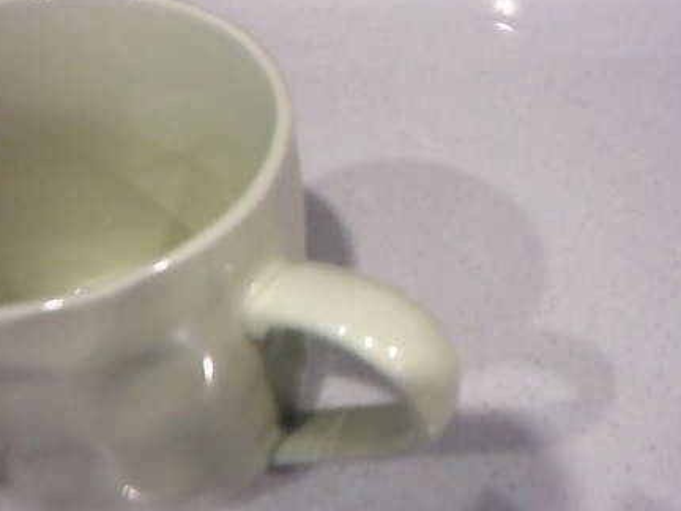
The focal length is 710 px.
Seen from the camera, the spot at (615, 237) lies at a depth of twenty-four centimetres.
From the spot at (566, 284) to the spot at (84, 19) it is fifteen centimetres.
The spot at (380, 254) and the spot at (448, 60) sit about twelve centimetres from each other.
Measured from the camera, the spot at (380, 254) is twenty-three centimetres away.
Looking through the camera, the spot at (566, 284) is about twenty-two centimetres away.
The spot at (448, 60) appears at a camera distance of thirty-one centimetres.
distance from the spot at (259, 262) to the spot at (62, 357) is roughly three centimetres
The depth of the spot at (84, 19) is sixteen centimetres.
